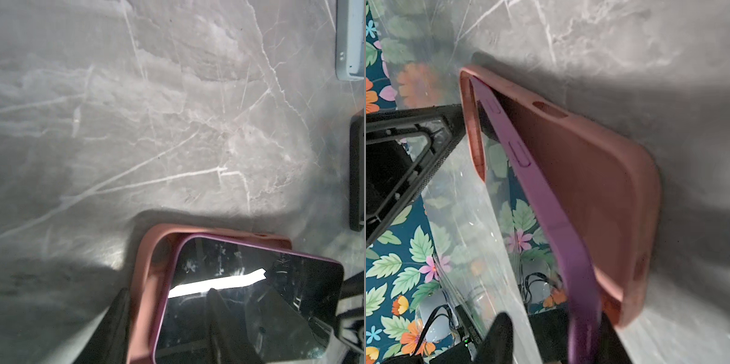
(1) Judge whether the spot at pixel column 558, row 98 lies more than 20 cm away from the camera. (yes/no)
Solution: no
(2) Judge whether the spot at pixel column 541, row 6 lies more than 7 cm away from the camera. (yes/no)
Solution: yes
(3) Judge whether the spot at pixel column 626, row 283 lies more than 20 cm away from the camera. (yes/no)
Solution: no
(4) Judge whether the spot at pixel column 558, row 26 lies more than 20 cm away from the camera. (yes/no)
Solution: no
(5) Judge whether the spot at pixel column 638, row 60 lies more than 3.9 cm away from the camera. (yes/no)
Solution: yes
(6) Judge whether the spot at pixel column 704, row 45 lies more than 3.9 cm away from the camera. (yes/no)
Solution: yes
